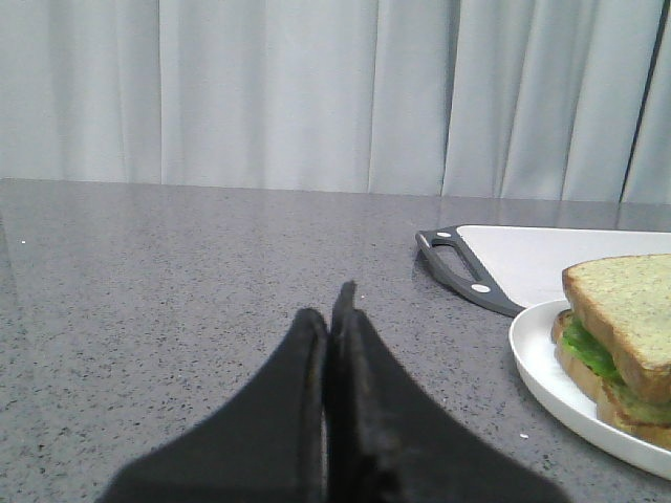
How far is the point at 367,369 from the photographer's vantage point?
91 millimetres

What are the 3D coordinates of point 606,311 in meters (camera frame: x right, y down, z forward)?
(0.150, 0.046, 0.287)

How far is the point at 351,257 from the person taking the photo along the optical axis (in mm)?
514

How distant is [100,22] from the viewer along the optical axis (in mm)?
708

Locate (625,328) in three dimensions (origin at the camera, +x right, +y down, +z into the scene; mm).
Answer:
(149, 52, 268)

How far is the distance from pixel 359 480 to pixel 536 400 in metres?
0.257

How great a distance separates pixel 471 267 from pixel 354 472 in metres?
0.432

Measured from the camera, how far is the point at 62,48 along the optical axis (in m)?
0.719

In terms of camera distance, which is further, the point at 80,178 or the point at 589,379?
the point at 80,178

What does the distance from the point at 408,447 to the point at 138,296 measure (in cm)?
38.1

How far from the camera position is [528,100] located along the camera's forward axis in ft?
2.464

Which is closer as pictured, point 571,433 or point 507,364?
point 571,433

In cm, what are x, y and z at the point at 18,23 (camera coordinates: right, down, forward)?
(-43.4, -27.9, 70.6)

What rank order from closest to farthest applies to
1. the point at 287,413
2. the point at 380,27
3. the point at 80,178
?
the point at 287,413, the point at 380,27, the point at 80,178

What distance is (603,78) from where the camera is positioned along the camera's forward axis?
74.2 cm

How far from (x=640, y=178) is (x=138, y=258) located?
72.6 centimetres

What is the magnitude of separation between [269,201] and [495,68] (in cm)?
37.2

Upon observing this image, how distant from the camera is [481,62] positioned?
2.394ft

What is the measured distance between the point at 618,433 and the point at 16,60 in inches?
32.30

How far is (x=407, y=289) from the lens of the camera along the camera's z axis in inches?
17.34

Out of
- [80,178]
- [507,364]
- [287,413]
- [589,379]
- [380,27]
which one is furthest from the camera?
[80,178]

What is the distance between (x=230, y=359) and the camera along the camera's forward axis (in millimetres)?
322

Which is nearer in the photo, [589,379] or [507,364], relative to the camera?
[589,379]
